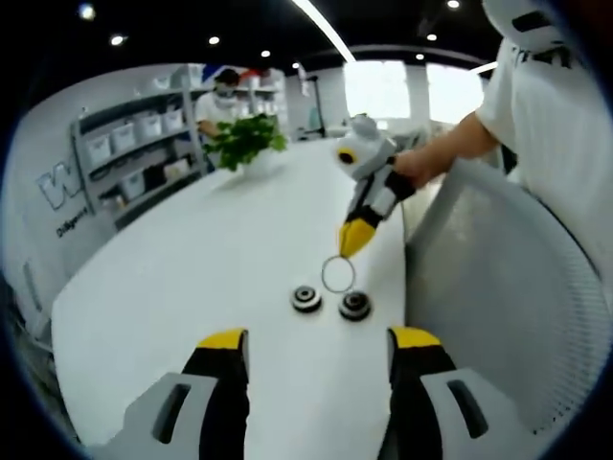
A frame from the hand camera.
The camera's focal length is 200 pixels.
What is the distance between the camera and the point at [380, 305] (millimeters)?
About 263 millimeters

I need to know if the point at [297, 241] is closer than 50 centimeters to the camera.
Yes

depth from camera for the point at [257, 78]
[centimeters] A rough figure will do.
About 271 centimeters

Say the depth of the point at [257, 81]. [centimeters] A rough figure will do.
About 275 centimeters

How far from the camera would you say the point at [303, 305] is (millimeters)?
About 261 millimeters

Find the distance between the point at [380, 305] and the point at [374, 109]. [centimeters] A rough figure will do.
About 503 centimeters

